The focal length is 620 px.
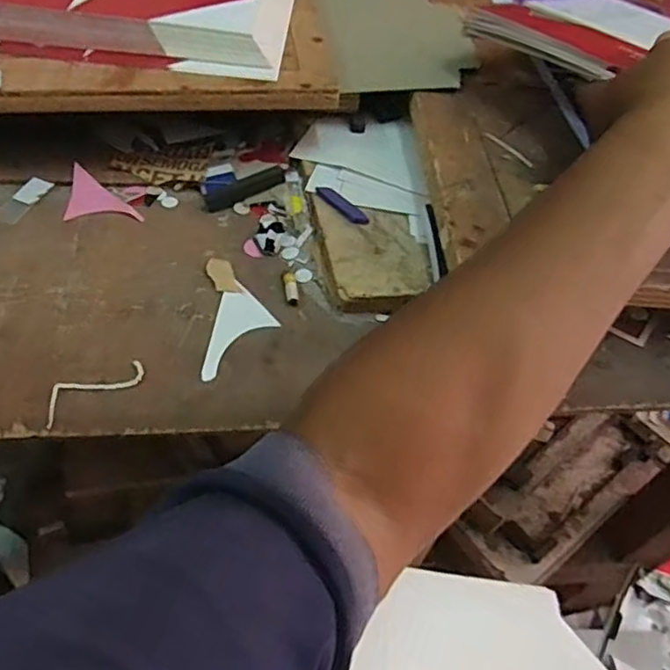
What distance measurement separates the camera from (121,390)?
0.336 meters

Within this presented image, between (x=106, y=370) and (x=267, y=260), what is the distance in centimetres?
13.0

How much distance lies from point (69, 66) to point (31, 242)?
13.1 cm

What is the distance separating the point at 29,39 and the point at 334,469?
0.387 meters

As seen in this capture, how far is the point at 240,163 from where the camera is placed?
0.463m

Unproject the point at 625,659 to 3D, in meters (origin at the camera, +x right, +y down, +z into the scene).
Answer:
(0.407, 0.455, 0.954)

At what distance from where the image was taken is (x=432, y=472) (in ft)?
0.911

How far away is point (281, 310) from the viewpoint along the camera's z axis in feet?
1.265

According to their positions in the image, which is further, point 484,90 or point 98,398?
point 484,90

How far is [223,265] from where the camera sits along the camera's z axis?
0.402 meters

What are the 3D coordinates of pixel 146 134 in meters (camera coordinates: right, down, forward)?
(-0.151, -0.160, 0.474)

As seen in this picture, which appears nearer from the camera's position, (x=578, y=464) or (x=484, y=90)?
(x=484, y=90)

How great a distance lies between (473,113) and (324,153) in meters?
0.115

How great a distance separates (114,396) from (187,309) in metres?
0.072

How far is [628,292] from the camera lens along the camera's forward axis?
1.049 feet

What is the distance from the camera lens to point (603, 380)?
0.385 m

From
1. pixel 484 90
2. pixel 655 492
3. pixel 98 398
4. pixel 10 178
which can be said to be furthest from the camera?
pixel 655 492

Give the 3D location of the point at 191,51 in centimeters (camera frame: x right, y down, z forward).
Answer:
(-10.4, -20.6, 42.8)

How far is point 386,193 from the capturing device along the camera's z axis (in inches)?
17.46

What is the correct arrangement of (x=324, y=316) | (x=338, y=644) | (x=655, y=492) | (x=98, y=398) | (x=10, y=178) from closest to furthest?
(x=338, y=644), (x=98, y=398), (x=324, y=316), (x=10, y=178), (x=655, y=492)

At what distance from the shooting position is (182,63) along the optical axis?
0.421 m

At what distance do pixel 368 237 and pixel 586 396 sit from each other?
16.2 centimetres

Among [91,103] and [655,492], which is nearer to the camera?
[91,103]
